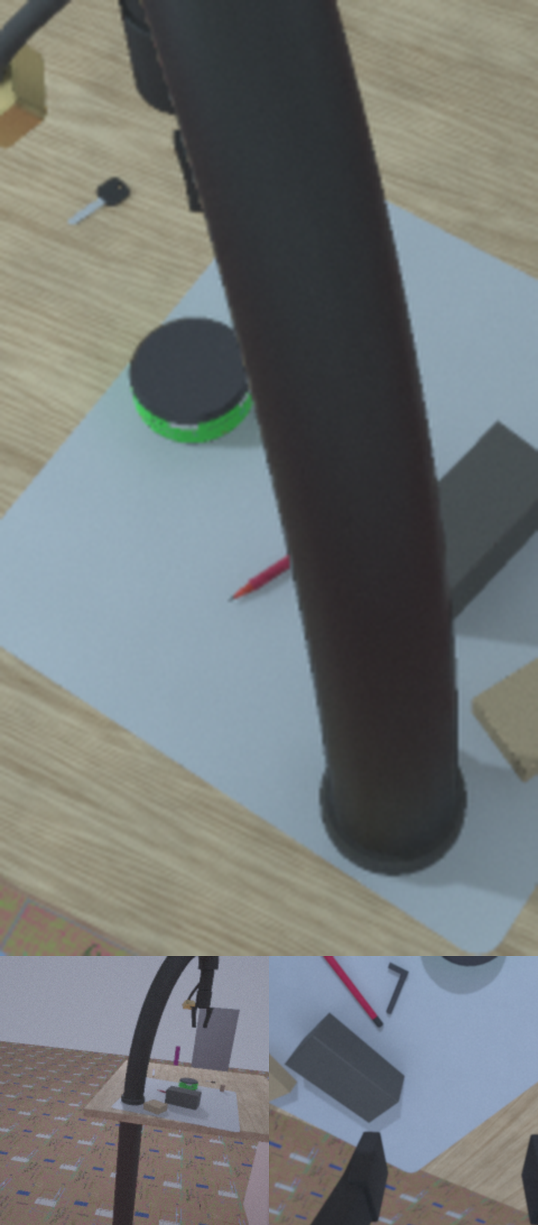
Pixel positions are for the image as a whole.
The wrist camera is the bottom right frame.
<question>How big is the sideways gap from the hand to the block at column 347, row 1069, and which way, in cm? Just the number. Use signs: + is left.</question>
<answer>12.1</answer>
<question>With 45 centimetres more along my pointing direction, would I still be short of the pen at column 353, row 989? (Y/N)</question>
<answer>N</answer>
<question>Would you need to slide right to line up with the hex key at column 398, row 986? (Y/N)</question>
<answer>N</answer>
<question>Distance from the jaw tips to the hex key at column 398, row 986 along the approach axis, in cm? Just the number.</question>
<answer>26.2</answer>
<question>lateral delta fingertips to the pen at column 353, row 989
Measure in cm. Just the number. Count left as positive.</question>
<answer>11.2</answer>
<question>How far ahead along the tool axis is the block at column 347, row 1069 from the TCP, in cm? Just the number.</question>
<answer>21.4</answer>
